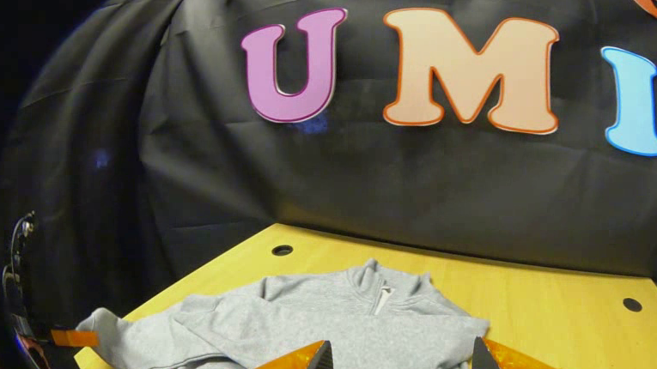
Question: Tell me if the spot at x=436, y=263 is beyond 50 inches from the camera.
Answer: No.

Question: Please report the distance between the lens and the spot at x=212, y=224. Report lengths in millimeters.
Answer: 819 millimeters.

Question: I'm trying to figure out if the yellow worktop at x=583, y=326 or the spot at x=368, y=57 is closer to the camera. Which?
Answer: The yellow worktop at x=583, y=326.

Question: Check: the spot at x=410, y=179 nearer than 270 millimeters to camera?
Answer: No.

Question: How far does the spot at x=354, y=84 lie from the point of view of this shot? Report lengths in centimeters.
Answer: 60.2 centimeters.

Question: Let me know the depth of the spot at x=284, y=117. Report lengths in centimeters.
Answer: 67.7 centimeters.

